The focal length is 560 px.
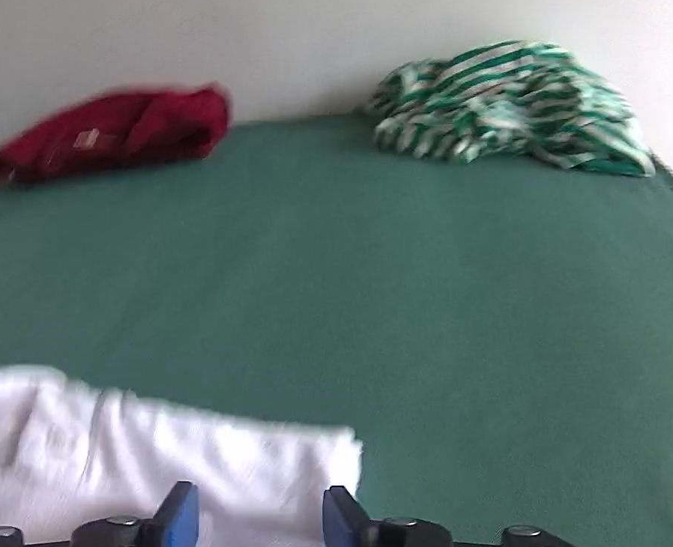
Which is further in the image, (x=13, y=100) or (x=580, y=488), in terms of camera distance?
(x=13, y=100)

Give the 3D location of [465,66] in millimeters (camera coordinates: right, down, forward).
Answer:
(144, -229, 573)

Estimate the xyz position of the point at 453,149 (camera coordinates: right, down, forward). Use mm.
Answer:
(109, -116, 502)

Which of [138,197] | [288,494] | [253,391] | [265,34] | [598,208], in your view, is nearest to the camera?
[288,494]

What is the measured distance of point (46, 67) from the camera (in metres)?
0.69

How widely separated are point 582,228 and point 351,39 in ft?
1.34

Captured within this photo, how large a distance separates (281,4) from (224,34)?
83 millimetres

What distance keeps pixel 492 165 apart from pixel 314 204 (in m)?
0.17

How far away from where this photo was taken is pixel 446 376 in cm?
24.5

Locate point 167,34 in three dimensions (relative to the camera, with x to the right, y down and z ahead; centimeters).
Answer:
(-20.9, -32.1, 66.4)

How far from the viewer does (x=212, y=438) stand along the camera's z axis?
0.16 metres

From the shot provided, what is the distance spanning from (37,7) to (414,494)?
2.591 ft

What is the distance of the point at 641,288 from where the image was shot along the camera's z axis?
0.978ft

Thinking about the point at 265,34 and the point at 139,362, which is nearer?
the point at 139,362

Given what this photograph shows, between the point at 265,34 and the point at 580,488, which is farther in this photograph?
the point at 265,34

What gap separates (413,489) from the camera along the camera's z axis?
191 mm

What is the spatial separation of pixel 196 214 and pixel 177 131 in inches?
5.95

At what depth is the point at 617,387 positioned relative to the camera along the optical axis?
8.96 inches

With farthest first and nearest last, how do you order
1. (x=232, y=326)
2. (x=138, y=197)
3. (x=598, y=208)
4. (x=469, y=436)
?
(x=138, y=197)
(x=598, y=208)
(x=232, y=326)
(x=469, y=436)

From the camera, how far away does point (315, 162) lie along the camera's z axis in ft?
1.74

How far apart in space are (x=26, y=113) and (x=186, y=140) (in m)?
0.37

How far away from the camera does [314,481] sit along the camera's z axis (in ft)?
0.49

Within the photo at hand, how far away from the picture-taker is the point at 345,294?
315mm
